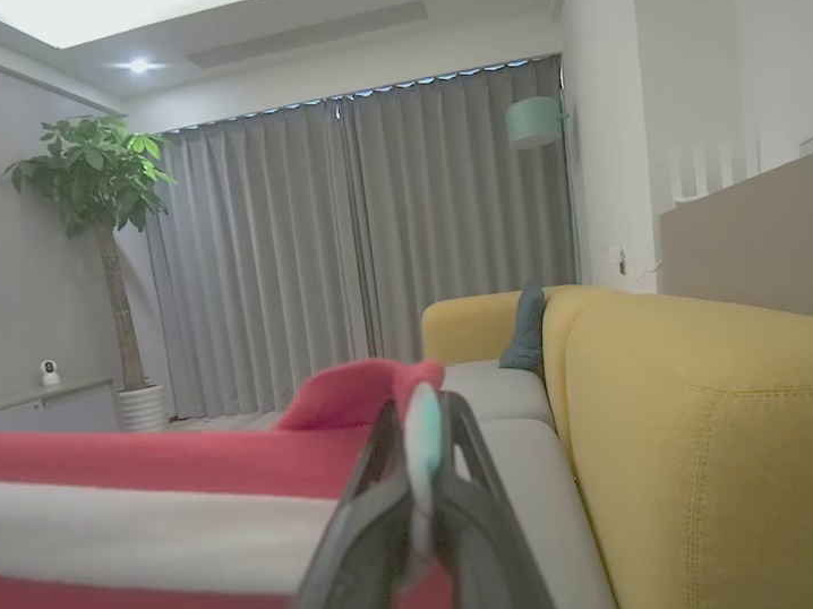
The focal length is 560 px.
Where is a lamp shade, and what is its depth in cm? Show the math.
Position in the image: (535, 122)
Opposite edges: (506, 125), (562, 120)
Apparent size = √((562 − 506)² + (125 − 120)²) = 56 px
Actual size ≈ 29.9 cm
Depth = focal length × actual size ÷ apparent size = 560 × 29.9 ÷ 56 = 299.0 cm
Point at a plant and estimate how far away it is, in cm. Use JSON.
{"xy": [93, 174], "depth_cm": 309.9}
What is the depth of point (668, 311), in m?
0.90
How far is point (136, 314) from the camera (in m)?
3.68
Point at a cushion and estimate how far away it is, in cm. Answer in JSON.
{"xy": [527, 326], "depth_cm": 236.1}
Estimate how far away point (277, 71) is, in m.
3.72
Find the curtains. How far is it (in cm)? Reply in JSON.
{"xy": [351, 243], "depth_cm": 381.9}
